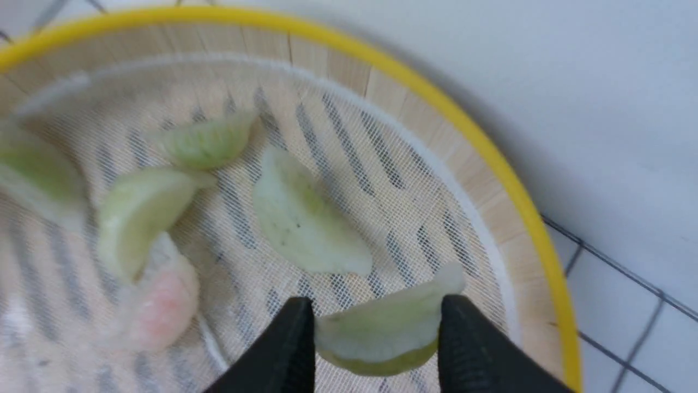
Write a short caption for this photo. A dark gripper reaches over a round, yellow-rimmed container holding pale green pieces and a pinkish one.
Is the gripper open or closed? The gripper's fingers are apart, with a pale green item between them.
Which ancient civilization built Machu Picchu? Machu Picchu was built by the Inca.
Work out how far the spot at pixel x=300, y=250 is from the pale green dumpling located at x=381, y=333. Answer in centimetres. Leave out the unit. 8.9
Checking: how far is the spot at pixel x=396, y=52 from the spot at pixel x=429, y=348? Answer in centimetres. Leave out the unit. 13.4
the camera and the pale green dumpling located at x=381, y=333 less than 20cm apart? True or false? True.
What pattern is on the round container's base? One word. Striped
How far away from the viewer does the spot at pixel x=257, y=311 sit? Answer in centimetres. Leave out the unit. 20.3
